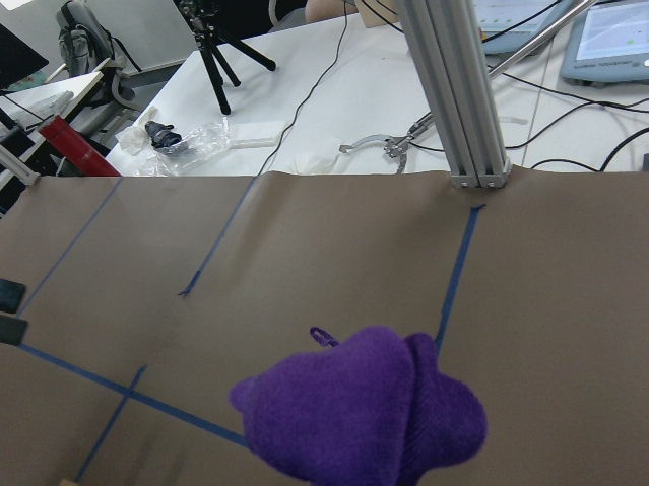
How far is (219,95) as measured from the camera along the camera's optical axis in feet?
3.978

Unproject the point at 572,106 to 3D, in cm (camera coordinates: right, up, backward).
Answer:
(39.4, 21.8, -74.3)

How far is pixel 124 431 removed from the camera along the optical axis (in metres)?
0.604

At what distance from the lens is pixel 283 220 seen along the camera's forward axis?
2.346 feet

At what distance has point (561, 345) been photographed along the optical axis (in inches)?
17.15

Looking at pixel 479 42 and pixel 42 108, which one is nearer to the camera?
pixel 479 42

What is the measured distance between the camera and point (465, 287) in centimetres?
51.4

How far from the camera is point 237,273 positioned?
0.689 meters

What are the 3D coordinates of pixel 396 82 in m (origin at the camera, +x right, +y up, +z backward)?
(0.153, 0.341, -0.995)

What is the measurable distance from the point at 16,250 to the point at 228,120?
576 millimetres

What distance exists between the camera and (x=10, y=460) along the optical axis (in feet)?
2.181

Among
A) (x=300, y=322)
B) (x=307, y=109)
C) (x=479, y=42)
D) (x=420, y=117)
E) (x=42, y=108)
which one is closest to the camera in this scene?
(x=479, y=42)

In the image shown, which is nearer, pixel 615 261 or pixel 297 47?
pixel 615 261

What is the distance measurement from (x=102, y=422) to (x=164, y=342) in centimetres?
12.8

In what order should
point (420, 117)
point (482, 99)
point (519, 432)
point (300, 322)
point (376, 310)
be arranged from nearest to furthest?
point (519, 432), point (482, 99), point (376, 310), point (300, 322), point (420, 117)

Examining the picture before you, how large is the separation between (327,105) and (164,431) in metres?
0.756

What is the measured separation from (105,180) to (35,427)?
570mm

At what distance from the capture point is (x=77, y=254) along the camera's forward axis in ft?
3.028

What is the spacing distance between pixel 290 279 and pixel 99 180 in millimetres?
679

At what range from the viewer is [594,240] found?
1.579ft

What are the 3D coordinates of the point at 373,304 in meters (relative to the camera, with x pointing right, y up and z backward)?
(0.058, -0.073, -0.553)

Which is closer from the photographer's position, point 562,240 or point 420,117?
point 562,240

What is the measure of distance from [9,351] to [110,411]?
0.332m
